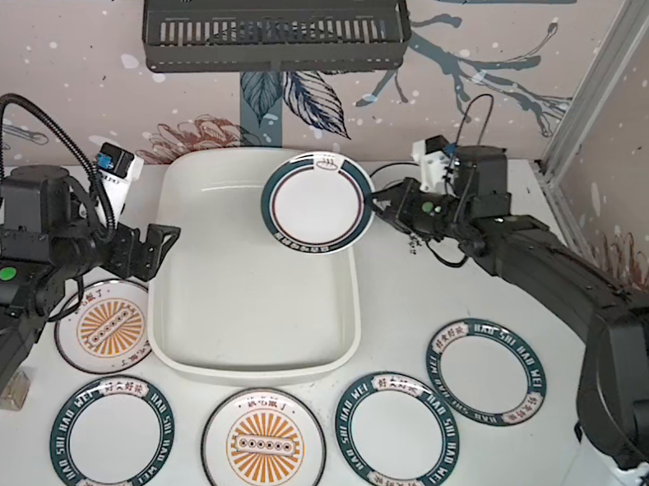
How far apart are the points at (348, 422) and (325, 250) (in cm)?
25.6
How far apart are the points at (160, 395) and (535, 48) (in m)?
0.885
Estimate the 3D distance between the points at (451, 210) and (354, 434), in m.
0.359
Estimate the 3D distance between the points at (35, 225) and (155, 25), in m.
0.500
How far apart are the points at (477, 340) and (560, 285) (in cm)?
40.5
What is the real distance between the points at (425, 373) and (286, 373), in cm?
24.3
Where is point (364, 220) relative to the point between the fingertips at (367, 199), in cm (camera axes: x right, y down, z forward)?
-0.8, 3.3, -1.9
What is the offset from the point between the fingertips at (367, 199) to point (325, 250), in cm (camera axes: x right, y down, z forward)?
-7.0, 7.8, -3.0
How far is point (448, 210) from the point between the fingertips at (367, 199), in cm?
15.8
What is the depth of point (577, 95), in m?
1.129
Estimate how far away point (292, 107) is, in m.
1.178
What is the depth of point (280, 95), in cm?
115.3
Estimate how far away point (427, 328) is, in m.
0.981
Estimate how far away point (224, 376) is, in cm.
87.6
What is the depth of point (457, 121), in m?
1.207
